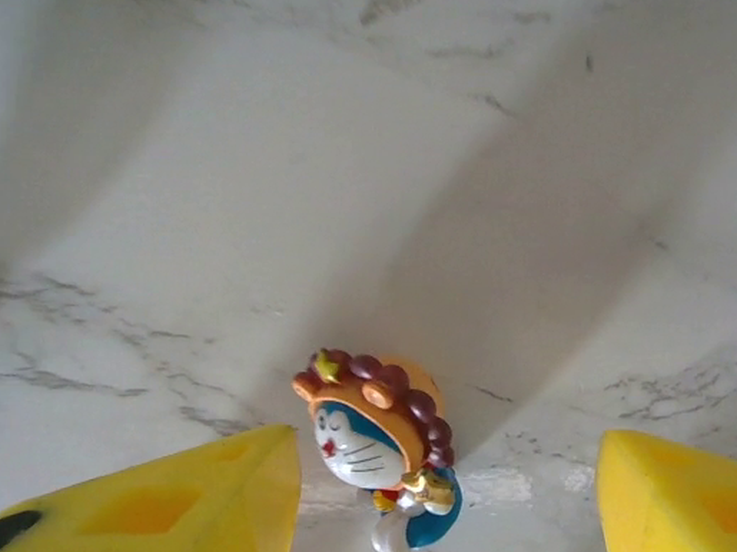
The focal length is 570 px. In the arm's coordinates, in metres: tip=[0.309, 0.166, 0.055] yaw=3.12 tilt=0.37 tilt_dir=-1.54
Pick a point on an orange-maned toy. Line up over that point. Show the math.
Orange-maned toy: at (377, 442)
Where the gripper would land: (453, 377)
Error right in the picture ≈ -0.015 m
Error up in the picture ≈ -0.006 m
Picture right, in the arm's axes = (cos(yaw), sin(yaw)) = (cos(3.12), sin(3.12)) = (-1.000, 0.022)
Picture up, in the arm's axes = (-sin(yaw), cos(yaw)) = (-0.022, -1.000)
Move = error right × picture right + error up × picture up = -0.015 × (-1.000, 0.022) + (-0.006) × (-0.022, -1.000) = (0.015, 0.006) m
New position = tip + move = (0.309, 0.166) + (0.015, 0.006) = (0.324, 0.172) m
Distance to move = √(0.015² + 0.006²) = 0.016 m
Lined up to begin with (within 0.02 m)? 0.016 < 0.02, so yes
